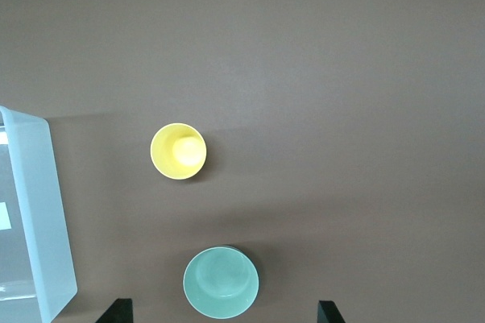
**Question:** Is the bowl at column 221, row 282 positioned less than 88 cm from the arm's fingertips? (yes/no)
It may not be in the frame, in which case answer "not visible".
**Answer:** Yes

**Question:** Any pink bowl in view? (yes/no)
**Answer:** No

